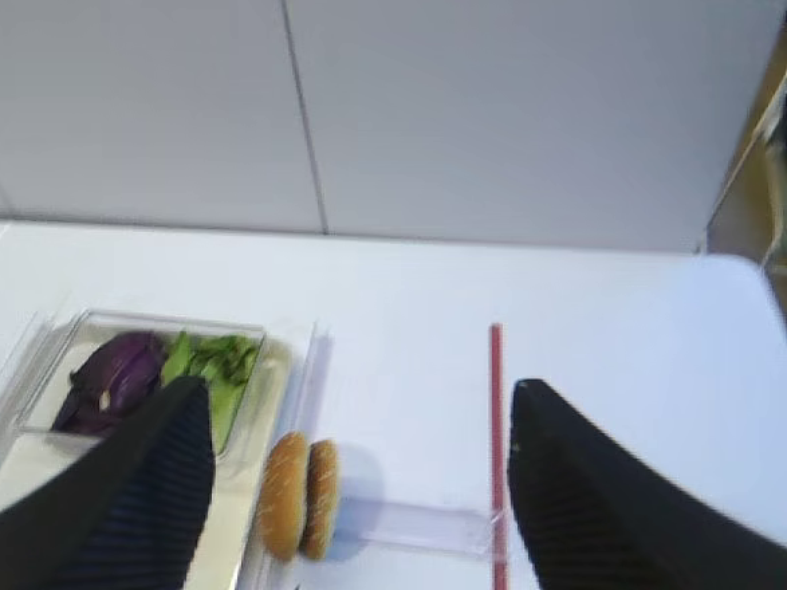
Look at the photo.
- To get the red strip seen at (499,549) straight ahead of the gripper, up or down in its camera view?
- Down.
- What's the along-axis gap between the gripper tips and the twin sesame bun seen at (296,508) in cm?
- 24.9 cm.
- The red strip seen at (499,549) sits on which side of the fingers, left or right?
- Right.
- Tell me whether the twin sesame bun seen at (296,508) sits left of the fingers. True or false?
- True.
- Along the tool's pointing axis, how far past the tip is the red strip seen at (499,549) in cm?
- 28.6 cm.
- Along the gripper's own up/down axis, how far is the twin sesame bun seen at (296,508) from the gripper's pointing line in cm?
- Down 25.3 cm.
